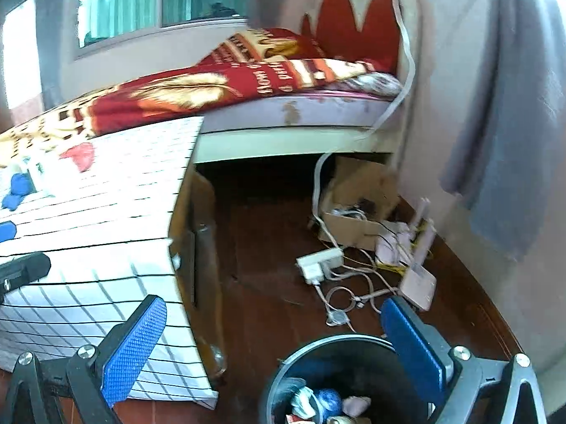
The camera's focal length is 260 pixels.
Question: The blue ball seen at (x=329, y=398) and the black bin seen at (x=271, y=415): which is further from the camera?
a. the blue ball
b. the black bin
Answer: a. the blue ball

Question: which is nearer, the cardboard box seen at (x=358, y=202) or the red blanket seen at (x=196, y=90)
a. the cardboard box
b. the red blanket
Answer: b. the red blanket

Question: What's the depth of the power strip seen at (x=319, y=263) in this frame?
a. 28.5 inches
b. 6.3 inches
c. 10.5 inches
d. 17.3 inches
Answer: a. 28.5 inches

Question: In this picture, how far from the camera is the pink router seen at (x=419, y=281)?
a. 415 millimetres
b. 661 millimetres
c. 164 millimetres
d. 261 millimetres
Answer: b. 661 millimetres

